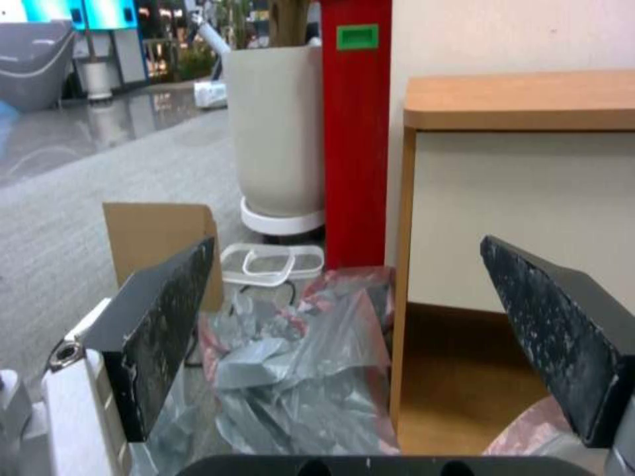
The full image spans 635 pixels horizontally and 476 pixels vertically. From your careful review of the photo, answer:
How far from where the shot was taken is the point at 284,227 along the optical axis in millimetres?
1006

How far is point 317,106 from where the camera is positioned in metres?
0.903

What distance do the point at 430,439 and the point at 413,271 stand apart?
0.763ft

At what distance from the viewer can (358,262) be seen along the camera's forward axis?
2.947ft

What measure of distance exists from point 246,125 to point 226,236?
355mm

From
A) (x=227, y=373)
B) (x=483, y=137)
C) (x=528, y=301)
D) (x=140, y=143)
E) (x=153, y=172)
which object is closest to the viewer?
(x=528, y=301)

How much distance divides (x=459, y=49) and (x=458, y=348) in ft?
1.357

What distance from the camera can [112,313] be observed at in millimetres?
81

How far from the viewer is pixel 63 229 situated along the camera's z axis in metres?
1.317

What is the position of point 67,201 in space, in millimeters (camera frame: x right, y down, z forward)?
(-1218, -130, 1554)

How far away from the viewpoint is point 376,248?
2.872 feet

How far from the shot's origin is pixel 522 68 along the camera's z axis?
1.841 feet

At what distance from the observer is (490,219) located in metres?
0.319

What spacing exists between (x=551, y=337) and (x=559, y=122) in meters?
0.239

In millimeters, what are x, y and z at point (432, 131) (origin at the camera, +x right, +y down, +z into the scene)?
(109, -75, 305)

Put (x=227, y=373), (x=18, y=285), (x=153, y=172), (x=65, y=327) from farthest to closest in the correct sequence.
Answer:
(x=153, y=172) → (x=18, y=285) → (x=65, y=327) → (x=227, y=373)

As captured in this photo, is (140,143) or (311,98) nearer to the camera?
(311,98)

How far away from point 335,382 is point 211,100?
3.500 metres

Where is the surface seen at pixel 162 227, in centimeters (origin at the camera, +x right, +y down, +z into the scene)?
(-39.0, -2.0, 80.7)

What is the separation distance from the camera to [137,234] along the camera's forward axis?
0.826 metres

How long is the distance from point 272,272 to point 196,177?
0.970m

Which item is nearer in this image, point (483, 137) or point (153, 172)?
point (483, 137)
